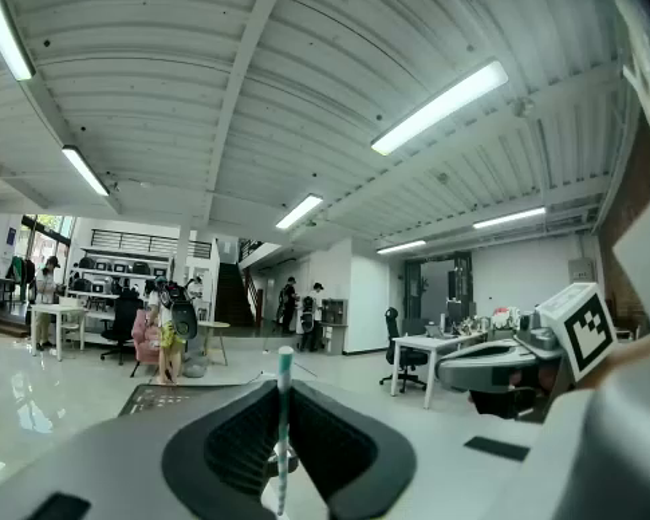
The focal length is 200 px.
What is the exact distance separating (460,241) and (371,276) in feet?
7.43

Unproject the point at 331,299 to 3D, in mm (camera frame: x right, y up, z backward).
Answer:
(177, -957, -4890)

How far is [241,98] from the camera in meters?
1.45

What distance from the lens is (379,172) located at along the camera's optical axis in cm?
260.3

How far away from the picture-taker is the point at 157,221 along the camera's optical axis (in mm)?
3206

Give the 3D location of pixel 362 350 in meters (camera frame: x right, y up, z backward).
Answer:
(0.953, -2.133, -4.590)

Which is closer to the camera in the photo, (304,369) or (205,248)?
(304,369)

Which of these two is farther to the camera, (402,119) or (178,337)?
(178,337)

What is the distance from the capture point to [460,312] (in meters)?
3.44

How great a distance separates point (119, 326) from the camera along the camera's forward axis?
6.637 feet

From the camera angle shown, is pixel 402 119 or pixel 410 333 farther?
pixel 410 333

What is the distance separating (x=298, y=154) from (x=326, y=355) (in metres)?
3.84

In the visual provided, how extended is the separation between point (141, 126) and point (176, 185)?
3.236 ft

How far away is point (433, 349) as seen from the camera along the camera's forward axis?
6.554 feet

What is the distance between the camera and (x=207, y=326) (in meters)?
2.63

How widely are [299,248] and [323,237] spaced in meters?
0.72

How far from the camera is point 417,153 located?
2.19 m
